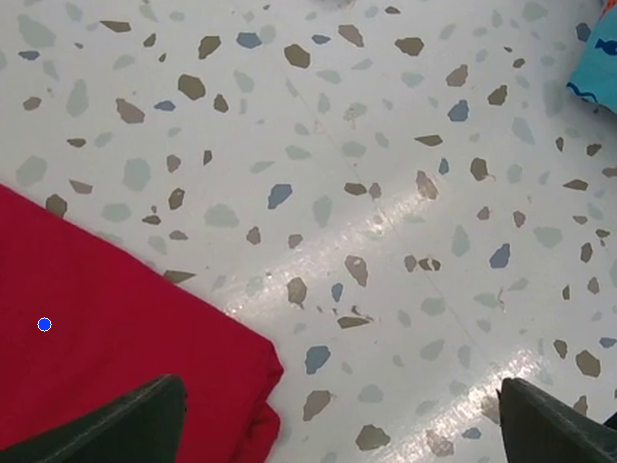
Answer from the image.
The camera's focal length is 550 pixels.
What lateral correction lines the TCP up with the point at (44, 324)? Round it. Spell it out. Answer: Left: seventeen centimetres
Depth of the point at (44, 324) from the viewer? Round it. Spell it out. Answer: Twenty-nine centimetres
